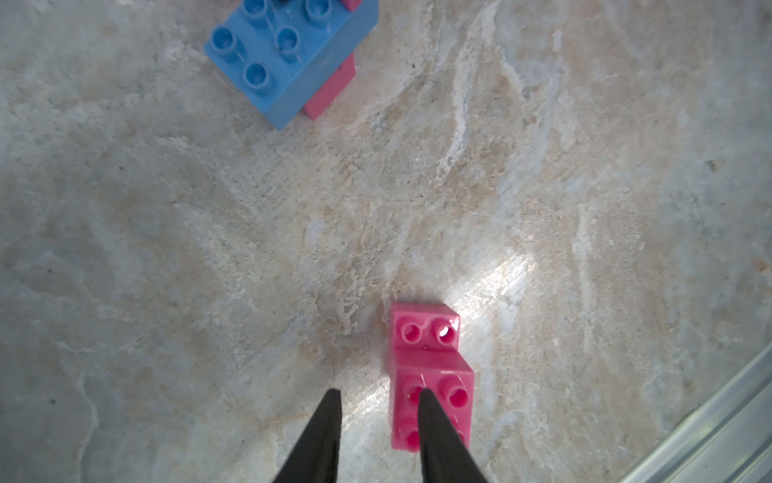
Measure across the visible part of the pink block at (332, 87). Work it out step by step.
Physical size ≈ 3.2 cm
Opposite edges: (308, 115), (354, 63)
Size in pixels = √((354 − 308)² + (115 − 63)²) = 69 px
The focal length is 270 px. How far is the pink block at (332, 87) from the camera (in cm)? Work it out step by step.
Distance from the camera = focal length × physical size ÷ size in pixels = 270 × 3.2 ÷ 69 = 12.5 cm
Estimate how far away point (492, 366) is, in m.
0.147
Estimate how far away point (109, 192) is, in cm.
13.5
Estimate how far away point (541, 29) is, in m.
0.144
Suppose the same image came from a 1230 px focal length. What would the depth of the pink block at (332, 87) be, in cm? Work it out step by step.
Distance from the camera = focal length × physical size ÷ size in pixels = 1230 × 3.2 ÷ 69 = 57.0 cm
